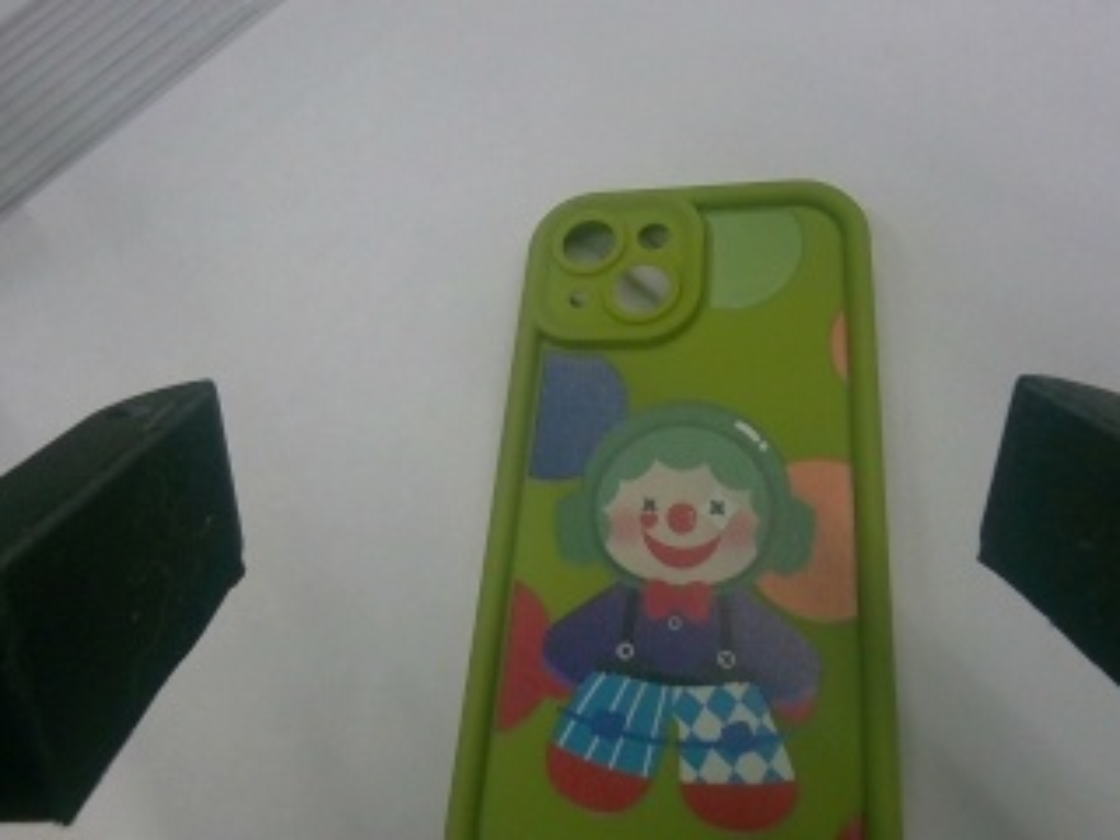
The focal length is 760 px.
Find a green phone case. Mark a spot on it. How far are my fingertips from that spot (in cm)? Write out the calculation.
Where the fingertips would meet: at (615, 464), depth ~ 11.2 cm
Green phone case: at (684, 694), depth ~ 13.4 cm
Forward = object depth - fingertip depth = 13.4 - 11.2 = 2.2 cm
Right of the fingertips ~ 1.4 cm
Down from the fingertips ~ 4.2 cm
Straight-line distance = sqrt(forward**2 + right**2 + down**2) = sqrt(2.2**2 + 1.4**2 + 4.2**2) = 4.9 cm
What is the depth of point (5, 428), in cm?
21.2
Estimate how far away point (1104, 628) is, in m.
0.08
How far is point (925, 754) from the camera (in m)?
0.13
